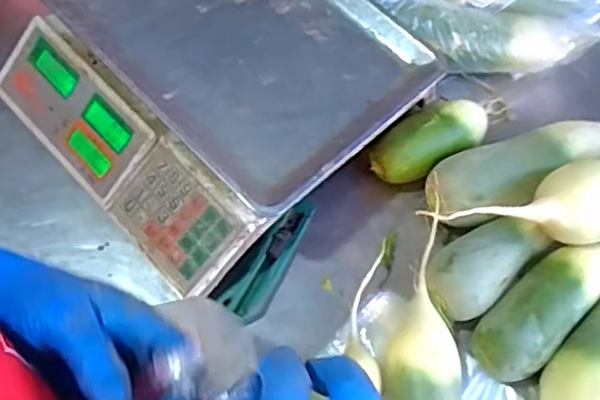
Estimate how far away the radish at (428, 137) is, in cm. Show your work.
Edges: (373, 173), (482, 106)
Real span ≈ 13.0 cm
Span in the image = √((482 - 373)² + (173 - 106)²) = 128 px
Focal length ≈ 640 px
Depth = focal length × real span / span in the image = 640 × 13.0 / 128 = 65.0 cm
